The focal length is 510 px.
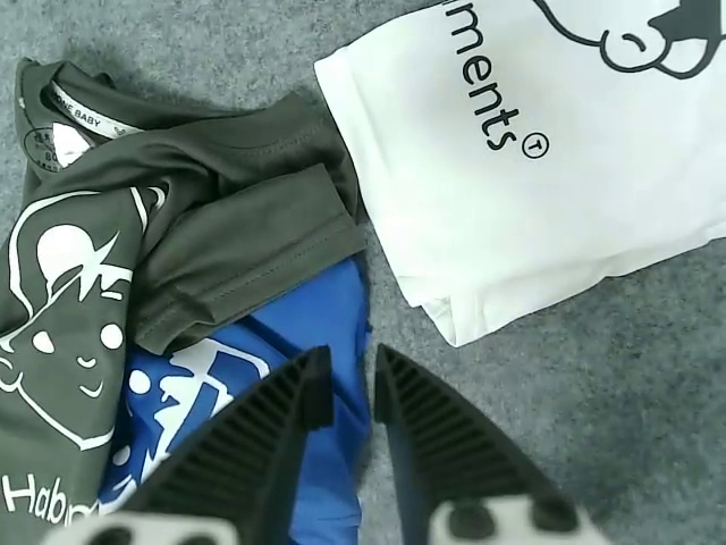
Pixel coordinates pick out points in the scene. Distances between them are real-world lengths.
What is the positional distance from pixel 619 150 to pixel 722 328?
0.098 meters

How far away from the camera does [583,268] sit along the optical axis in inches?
9.33

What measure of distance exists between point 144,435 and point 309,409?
13.8cm

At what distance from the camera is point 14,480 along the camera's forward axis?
0.251m

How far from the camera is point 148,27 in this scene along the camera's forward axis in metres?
0.264

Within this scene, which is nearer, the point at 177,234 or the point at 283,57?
the point at 177,234

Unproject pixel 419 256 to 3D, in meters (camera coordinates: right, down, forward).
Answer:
(0.027, -0.008, 0.241)

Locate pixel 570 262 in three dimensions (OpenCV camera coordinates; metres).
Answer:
(0.096, -0.005, 0.237)

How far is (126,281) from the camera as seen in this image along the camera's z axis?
22.3 centimetres

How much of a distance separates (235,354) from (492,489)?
16.9cm

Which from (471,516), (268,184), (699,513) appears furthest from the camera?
(699,513)

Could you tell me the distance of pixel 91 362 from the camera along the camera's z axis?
9.04 inches

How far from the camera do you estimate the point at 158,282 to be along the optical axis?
23.6cm

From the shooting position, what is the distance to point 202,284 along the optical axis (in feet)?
0.777

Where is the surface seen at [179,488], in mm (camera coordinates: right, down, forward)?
(-30, 36, 85)

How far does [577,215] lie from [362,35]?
13.5cm

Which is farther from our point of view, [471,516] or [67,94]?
[67,94]

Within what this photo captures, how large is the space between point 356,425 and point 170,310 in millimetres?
104

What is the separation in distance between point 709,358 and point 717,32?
0.150 m

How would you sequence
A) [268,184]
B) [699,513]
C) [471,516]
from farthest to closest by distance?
1. [699,513]
2. [268,184]
3. [471,516]

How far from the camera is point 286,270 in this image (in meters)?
0.235

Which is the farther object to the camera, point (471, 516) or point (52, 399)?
point (52, 399)

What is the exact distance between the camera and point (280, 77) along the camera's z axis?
25.9 centimetres
